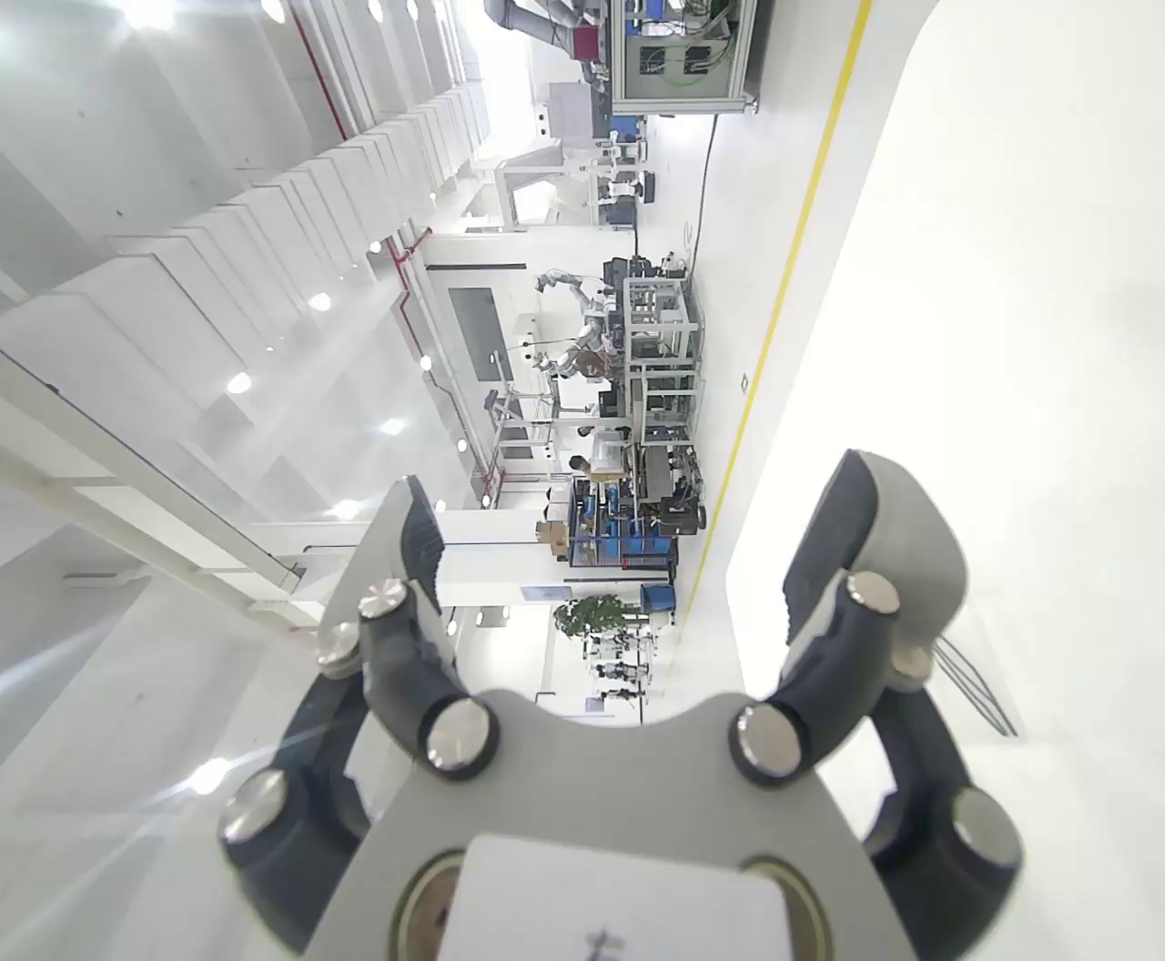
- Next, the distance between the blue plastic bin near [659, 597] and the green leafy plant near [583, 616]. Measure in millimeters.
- 1154 mm
